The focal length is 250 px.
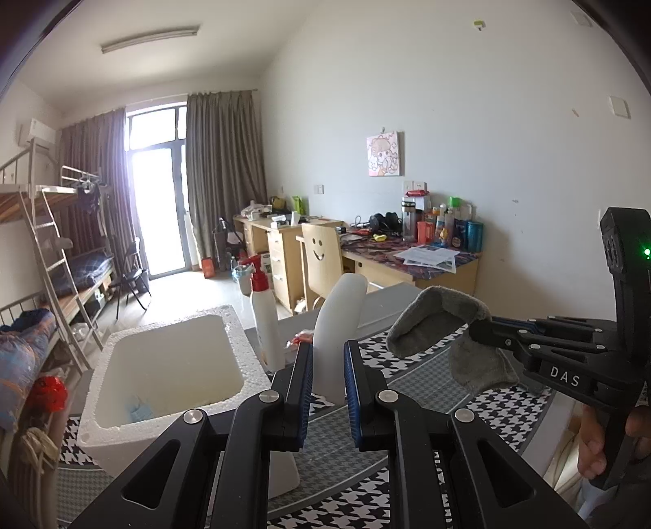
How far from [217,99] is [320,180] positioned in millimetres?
2427

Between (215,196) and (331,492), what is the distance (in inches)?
148.11

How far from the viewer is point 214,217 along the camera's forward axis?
3.309 m

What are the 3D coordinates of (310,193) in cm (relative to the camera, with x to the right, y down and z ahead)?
(-18.1, -92.7, 247.0)

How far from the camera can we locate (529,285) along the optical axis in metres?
0.897

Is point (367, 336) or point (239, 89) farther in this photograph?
point (239, 89)

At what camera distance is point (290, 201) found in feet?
9.574

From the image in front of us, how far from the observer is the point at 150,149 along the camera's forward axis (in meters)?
2.599

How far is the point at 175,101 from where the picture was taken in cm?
244.3

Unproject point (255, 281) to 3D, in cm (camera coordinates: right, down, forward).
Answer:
(-10.8, -0.2, 36.7)

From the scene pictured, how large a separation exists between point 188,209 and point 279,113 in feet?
6.089

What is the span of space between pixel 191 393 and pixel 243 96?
419.1cm

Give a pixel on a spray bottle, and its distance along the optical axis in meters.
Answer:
(265, 322), 0.369 meters

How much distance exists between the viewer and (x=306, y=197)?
8.414ft

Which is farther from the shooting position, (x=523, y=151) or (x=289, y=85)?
(x=289, y=85)

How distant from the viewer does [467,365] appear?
16.0 cm

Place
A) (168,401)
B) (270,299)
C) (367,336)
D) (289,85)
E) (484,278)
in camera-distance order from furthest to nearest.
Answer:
(289,85)
(484,278)
(367,336)
(270,299)
(168,401)

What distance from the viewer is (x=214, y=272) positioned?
3.182 m
